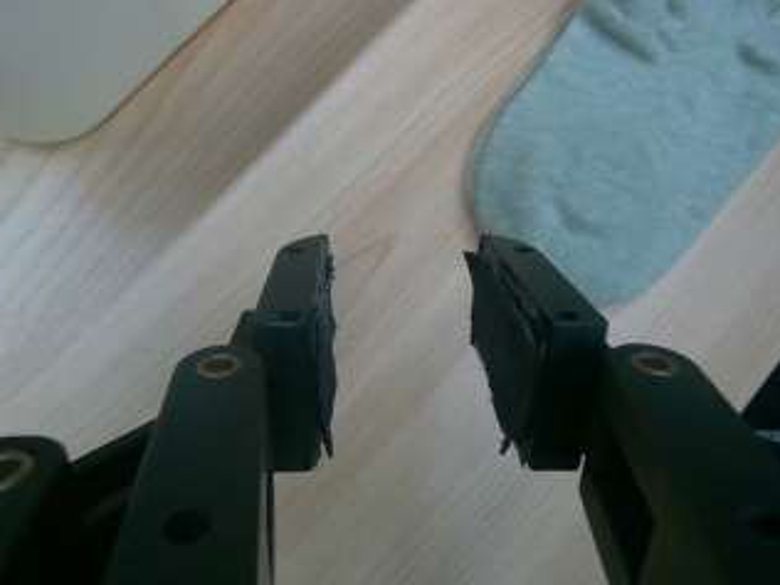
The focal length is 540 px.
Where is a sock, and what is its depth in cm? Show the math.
Position in the image: (635, 124)
Edges: (564, 34), (745, 175)
Size in the image = √((745 − 564)² + (175 − 34)²) = 229 px
Actual size ≈ 8.2 cm
Depth = focal length × actual size / size in the image = 540 × 8.2 / 229 = 19.3 cm
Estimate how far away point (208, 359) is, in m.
0.077
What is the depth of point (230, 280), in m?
0.167
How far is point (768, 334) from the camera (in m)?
0.184
